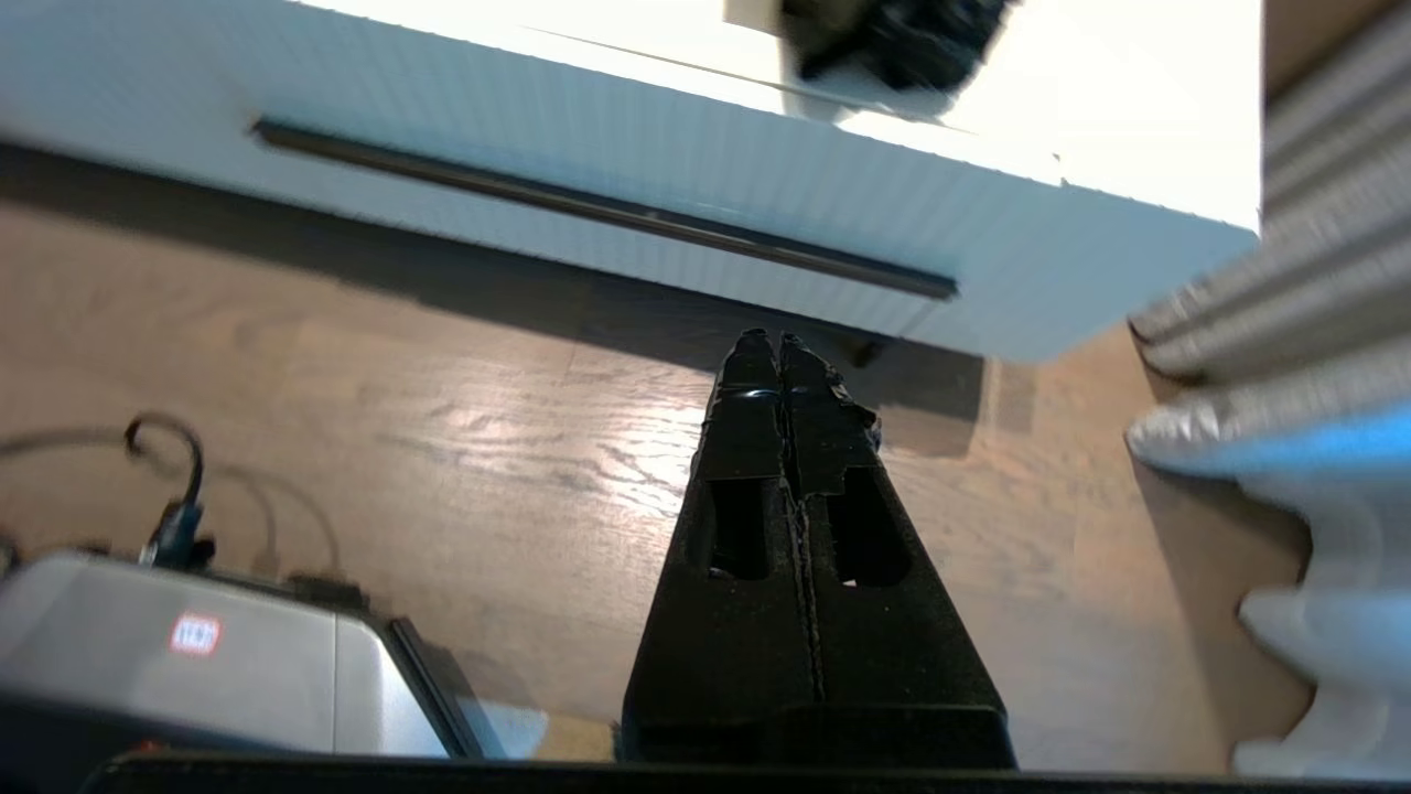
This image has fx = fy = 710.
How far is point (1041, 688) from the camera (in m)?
0.763
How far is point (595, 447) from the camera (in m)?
0.802
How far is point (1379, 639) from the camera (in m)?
0.693
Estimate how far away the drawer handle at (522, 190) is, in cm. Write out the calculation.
Actual size ≈ 58.9 cm
Edge pixels: (250, 128), (956, 291)
Size in the image = √((956 − 250)² + (291 − 128)²) = 725 px
Distance from the camera = focal length × actual size / size in the image = 710 × 58.9 / 725 = 57.7 cm
